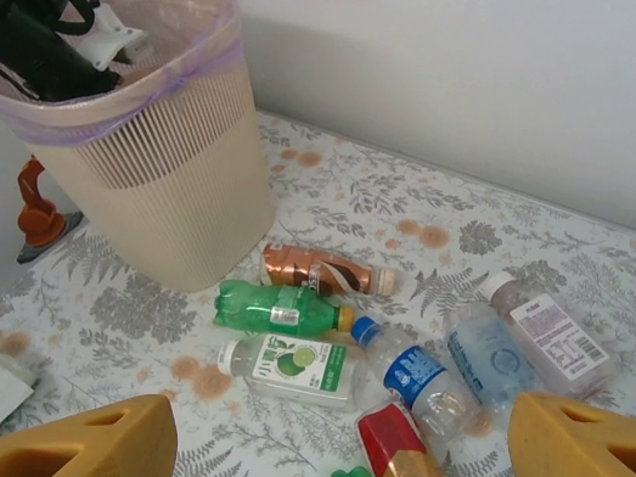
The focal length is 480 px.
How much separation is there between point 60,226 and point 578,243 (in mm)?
801

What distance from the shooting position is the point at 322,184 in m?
0.757

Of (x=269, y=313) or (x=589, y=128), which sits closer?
(x=269, y=313)

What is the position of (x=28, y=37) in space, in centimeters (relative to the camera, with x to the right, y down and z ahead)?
(-24.9, -17.3, 42.3)

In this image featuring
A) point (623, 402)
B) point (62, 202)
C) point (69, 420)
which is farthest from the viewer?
point (62, 202)

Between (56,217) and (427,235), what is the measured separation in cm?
60.6

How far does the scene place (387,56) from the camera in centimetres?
71.7

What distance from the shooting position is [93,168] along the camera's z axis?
478mm

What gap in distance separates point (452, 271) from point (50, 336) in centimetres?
52.8

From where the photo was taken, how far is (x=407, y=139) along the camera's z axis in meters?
0.798

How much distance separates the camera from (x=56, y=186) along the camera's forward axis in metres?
0.794

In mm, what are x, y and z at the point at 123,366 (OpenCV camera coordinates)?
(-234, 155, 584)

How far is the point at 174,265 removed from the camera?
1.991ft

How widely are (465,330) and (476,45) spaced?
1.228ft

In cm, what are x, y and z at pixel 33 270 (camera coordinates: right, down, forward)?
(-41.8, 4.8, 71.8)

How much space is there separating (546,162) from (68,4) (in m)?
0.613

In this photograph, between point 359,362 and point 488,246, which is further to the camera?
point 488,246

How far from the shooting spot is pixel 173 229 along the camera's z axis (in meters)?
0.556

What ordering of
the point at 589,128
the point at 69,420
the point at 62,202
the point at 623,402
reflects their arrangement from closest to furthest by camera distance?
the point at 69,420 → the point at 623,402 → the point at 589,128 → the point at 62,202

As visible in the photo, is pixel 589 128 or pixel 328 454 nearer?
pixel 328 454

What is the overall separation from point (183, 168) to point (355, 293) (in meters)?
0.251

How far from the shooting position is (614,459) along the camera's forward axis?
6.5 centimetres

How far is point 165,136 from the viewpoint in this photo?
477mm
